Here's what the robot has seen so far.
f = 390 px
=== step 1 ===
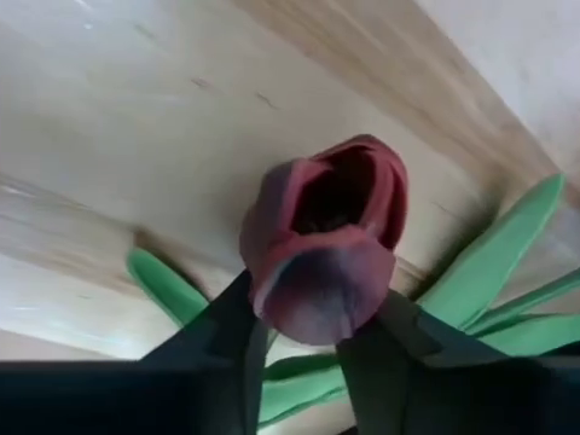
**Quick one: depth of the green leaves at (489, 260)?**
About 10.9 cm.

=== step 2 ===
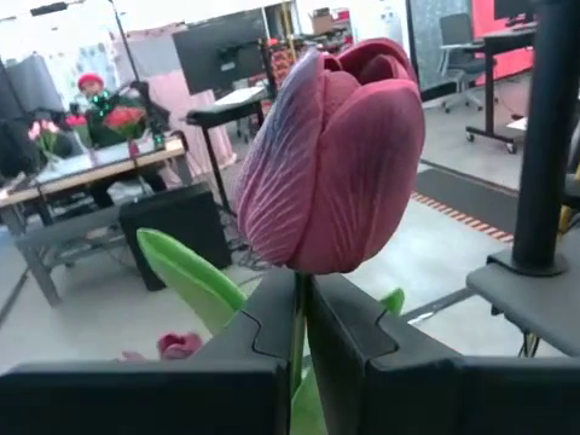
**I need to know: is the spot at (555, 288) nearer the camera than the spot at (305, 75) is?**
No.

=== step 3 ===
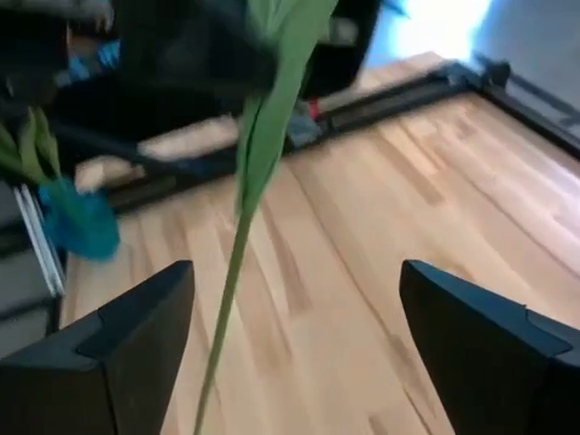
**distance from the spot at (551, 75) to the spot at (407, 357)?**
About 227.1 cm.

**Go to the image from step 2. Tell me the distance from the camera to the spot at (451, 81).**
About 538.3 cm.

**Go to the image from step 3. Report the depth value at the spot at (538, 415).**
About 6.4 cm.

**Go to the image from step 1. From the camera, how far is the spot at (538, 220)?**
About 10.0 cm.

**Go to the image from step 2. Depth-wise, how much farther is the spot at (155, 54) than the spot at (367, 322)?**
About 264.8 cm.

